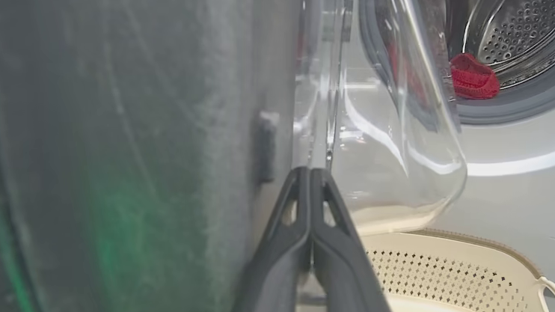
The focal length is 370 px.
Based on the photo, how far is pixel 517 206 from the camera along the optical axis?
1.645 feet

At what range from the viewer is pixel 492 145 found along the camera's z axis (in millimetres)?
478

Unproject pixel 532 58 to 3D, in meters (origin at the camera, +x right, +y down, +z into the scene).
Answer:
(0.354, -0.134, 0.468)

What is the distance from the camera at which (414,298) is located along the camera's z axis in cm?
57.3

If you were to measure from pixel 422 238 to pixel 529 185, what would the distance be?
0.535 ft

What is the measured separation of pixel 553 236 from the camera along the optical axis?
1.679 ft

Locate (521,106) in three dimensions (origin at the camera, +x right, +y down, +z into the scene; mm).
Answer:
(312, -63, 437)

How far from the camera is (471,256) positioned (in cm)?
50.9

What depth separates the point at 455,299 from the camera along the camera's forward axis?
0.53m

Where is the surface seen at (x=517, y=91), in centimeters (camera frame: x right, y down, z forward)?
(31.9, -8.5, 45.6)

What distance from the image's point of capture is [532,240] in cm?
53.0

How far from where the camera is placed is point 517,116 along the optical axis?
1.454ft

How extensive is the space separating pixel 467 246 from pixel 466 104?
0.674ft

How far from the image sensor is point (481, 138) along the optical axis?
1.568ft
